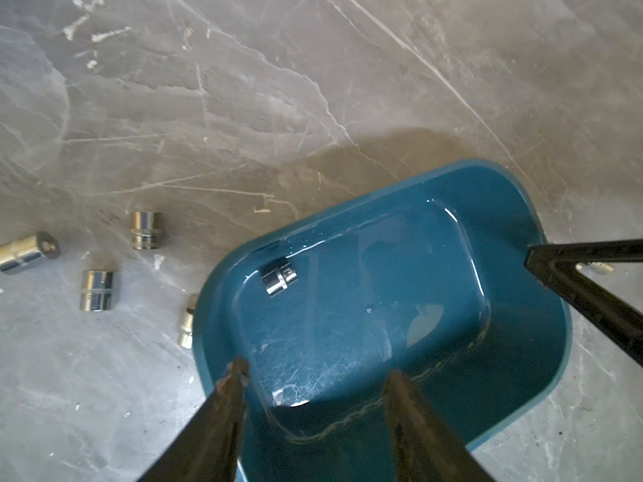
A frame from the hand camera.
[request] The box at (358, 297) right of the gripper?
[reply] yes
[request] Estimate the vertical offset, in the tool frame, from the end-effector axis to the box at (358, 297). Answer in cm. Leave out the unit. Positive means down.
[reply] 5.8
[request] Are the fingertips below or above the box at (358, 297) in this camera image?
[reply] below
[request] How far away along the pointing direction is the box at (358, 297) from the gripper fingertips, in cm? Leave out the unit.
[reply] 11.7
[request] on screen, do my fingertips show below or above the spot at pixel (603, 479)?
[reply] above
